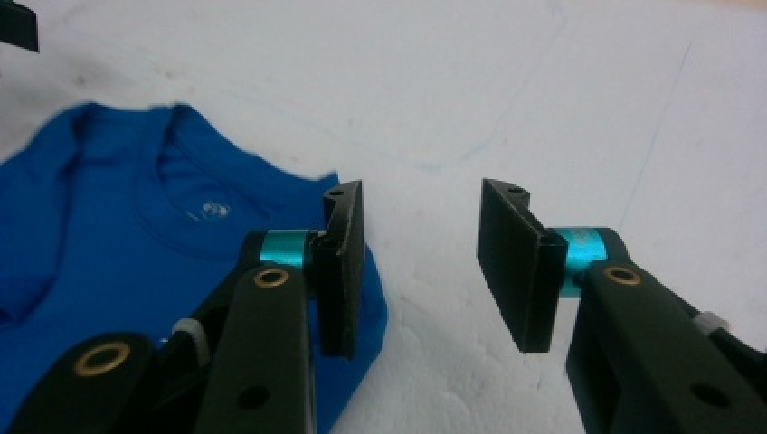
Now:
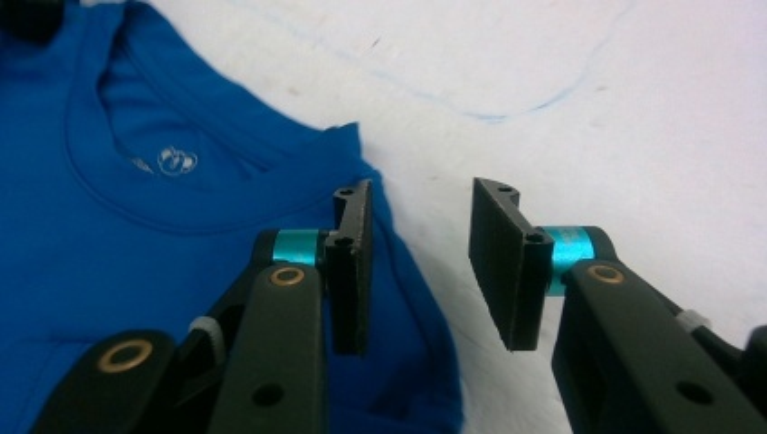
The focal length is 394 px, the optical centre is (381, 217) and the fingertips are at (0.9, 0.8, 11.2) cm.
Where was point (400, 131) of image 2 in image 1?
[370, 180]
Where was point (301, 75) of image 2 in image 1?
[299, 147]
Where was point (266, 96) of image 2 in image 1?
[275, 163]
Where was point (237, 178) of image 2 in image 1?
[260, 218]
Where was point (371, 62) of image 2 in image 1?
[348, 135]
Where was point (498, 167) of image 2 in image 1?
[439, 200]
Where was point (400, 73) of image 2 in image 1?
[369, 141]
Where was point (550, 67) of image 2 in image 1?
[471, 131]
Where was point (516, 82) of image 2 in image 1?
[448, 142]
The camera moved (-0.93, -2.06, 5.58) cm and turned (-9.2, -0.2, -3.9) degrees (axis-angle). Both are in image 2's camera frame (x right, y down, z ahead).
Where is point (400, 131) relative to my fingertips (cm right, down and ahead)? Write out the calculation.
Same point in image 1: (370, 180)
Lens distortion: small
Corrected for the turn = (370, 180) rotated by (9.2, 0.2, 3.9) degrees = (376, 114)
Disparity in x = 376 - 400 = -24 px
Pixels from centre = 376 - 381 = -5 px
Depth = (focal length * move right - pixels from centre * move ahead) / disparity = (394 * (-0.93) - (-5) * 5.58) / (-24) = (-366.42 - (-27.9)) / (-24) = -338.52 / (-24) = 14.1 cm
Right of the camera = (x - centre x) * depth / focal length = (400 - 381) * 14.1 / 394 = 0.7 cm
Down from the camera = (y - centre y) * depth / focal length = (131 - 217) * 14.1 / 394 = -3.1 cm
From the fingertips = (right, down, depth) - fingertips = (0.7, -3.1, 14.1) - (0.9, 0.8, 11.2) = (-0.2, -3.9, 2.9) cm
Between the fingers? no
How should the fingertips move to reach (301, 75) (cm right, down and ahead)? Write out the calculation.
Same point in image 1: (299, 147)
Lens distortion: small
Corrected for the turn = (299, 147) rotated by (9.2, 0.2, 3.9) degrees = (304, 74)
Disparity in x = 304 - 301 = 3 px, too small to triangulate
Depth: about 15.5 cm
Right of the camera = (x - centre x) * depth / focal length = (301 - 381) * 15.5 / 394 = -3.1 cm
Down from the camera = (y - centre y) * depth / focal length = (75 - 217) * 15.5 / 394 = -5.6 cm
From the fingertips = (right, down, depth) - fingertips = (-3.1, -5.6, 15.5) - (0.9, 0.8, 11.2) = (-4.0, -6.4, 4.3) cm
Between the fingers? no
